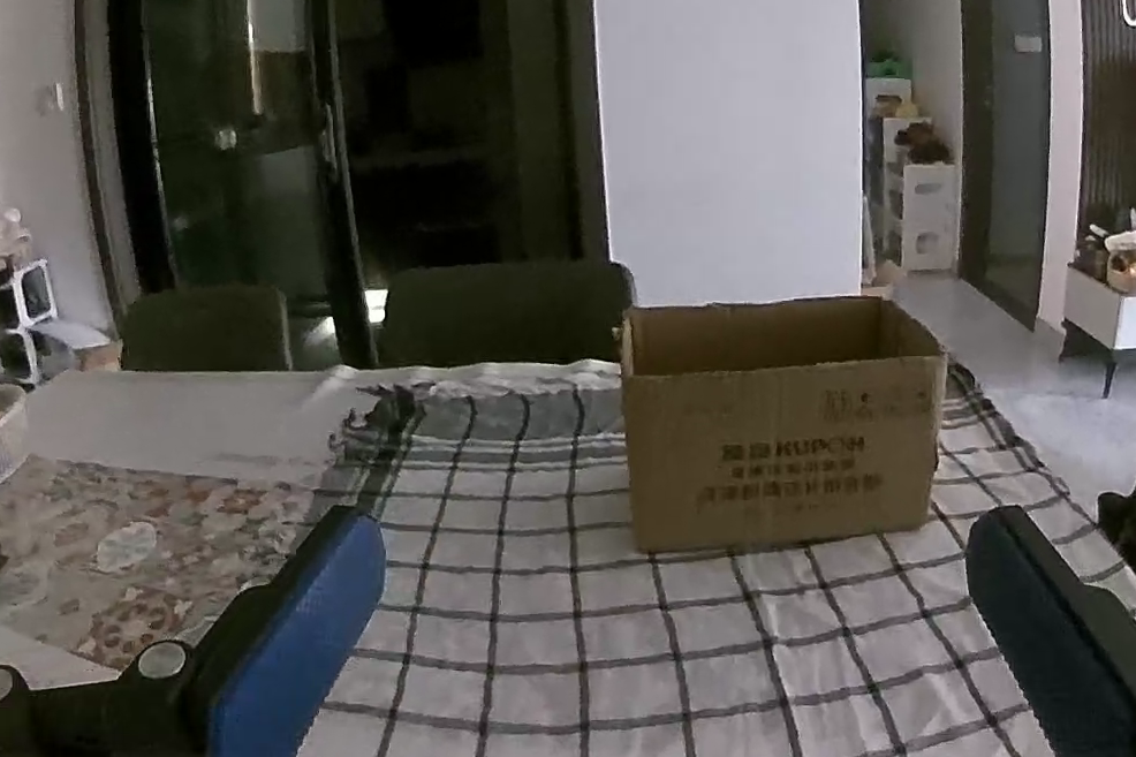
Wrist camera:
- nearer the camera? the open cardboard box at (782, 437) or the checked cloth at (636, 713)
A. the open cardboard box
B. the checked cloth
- B
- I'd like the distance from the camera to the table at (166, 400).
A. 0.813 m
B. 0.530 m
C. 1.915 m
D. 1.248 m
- A
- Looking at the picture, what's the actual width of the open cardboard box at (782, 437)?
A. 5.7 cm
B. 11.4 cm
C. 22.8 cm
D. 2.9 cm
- C
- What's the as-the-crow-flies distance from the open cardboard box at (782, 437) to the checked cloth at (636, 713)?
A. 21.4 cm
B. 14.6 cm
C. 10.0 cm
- A
